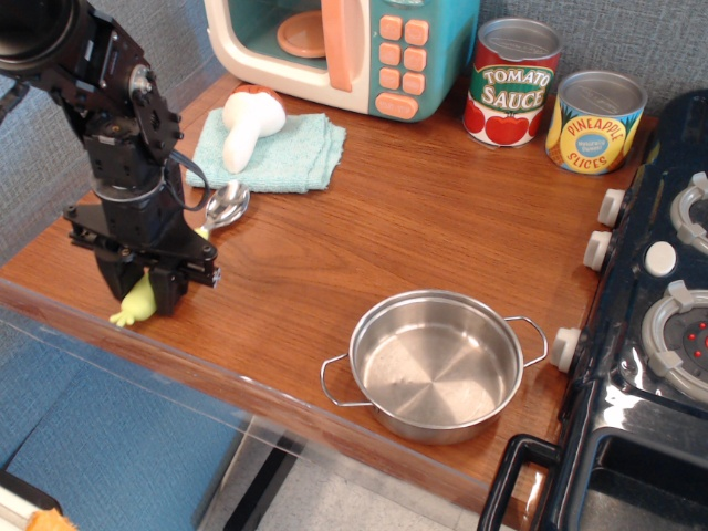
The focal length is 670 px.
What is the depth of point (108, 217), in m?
0.400
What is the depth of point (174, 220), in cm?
42.7
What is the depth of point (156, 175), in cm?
38.7
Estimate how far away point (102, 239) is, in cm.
42.7
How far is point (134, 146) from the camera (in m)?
0.357
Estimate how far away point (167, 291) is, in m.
0.428
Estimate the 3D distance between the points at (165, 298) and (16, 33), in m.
0.214
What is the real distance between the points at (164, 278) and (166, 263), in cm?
0.9
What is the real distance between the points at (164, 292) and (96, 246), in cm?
5.1
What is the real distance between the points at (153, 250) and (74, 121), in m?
0.090
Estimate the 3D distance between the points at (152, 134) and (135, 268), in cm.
13.3
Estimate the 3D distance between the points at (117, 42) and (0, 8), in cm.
8.1
